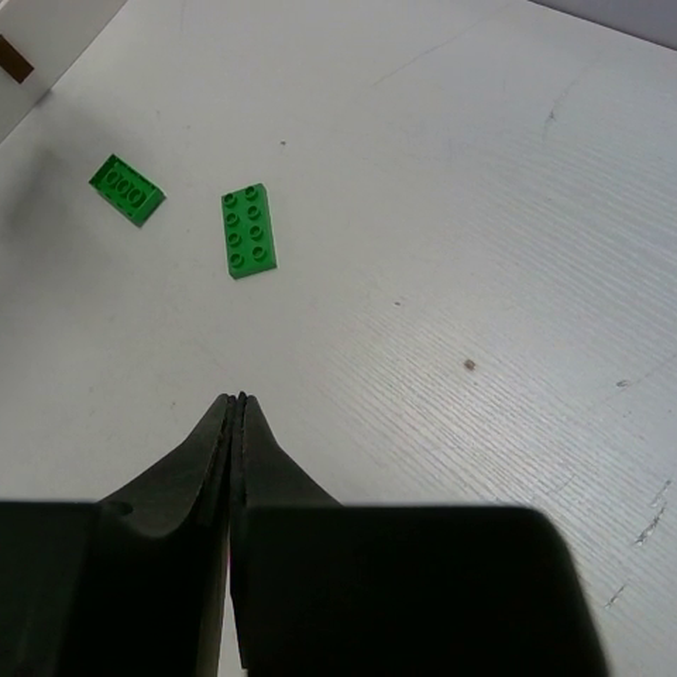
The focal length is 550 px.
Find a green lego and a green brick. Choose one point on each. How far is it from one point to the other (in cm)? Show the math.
Green lego: pixel (247, 212), depth: about 37.8 cm
Green brick: pixel (117, 182), depth: about 43.7 cm
Difference in the image plane: about 11.1 cm
Depth difference = 43.7 - 37.8 = 5.9 cm
Total distance = sqrt(difference in the image plane^2 + depth difference^2) = sqrt(11.1^2 + 5.9^2) = 12.6 cm
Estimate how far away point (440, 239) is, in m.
0.334
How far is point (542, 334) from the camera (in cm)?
29.7
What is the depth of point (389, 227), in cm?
34.9
